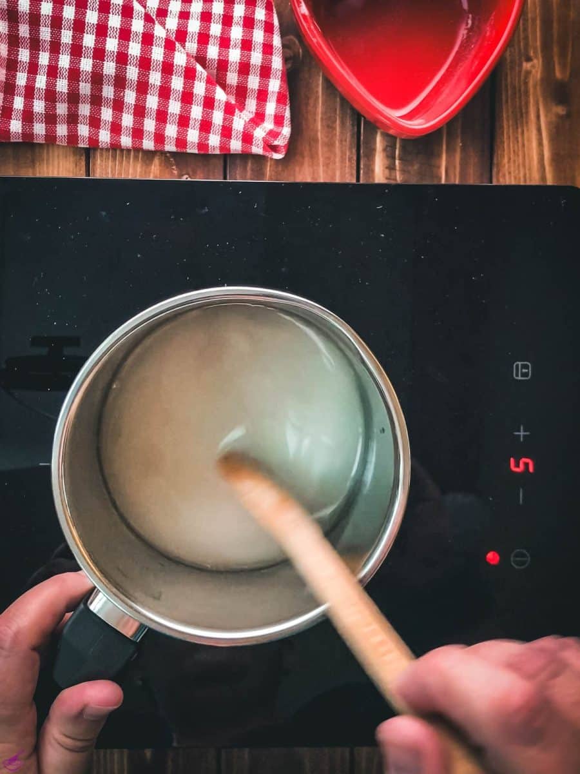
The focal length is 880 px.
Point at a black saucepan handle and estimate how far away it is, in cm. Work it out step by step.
Position in the image: (91, 649)
Edges: (53, 673), (144, 627)
Span in the image = √((144 − 53)² + (673 − 627)²) = 102 px
True span ≈ 4.5 cm
Distance = focal length × true span ÷ span in the image = 880 × 4.5 ÷ 102 = 38.8 cm
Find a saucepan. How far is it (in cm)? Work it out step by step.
Position in the image: (185, 584)
Edges: (55, 668), (379, 367)
Span in the image = √((379 − 55)² + (668 − 367)²) = 442 px
True span ≈ 20.4 cm
Distance = focal length × true span ÷ span in the image = 880 × 20.4 ÷ 442 = 40.6 cm
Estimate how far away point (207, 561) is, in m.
0.44
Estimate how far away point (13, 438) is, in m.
0.42
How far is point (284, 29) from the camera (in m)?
0.45
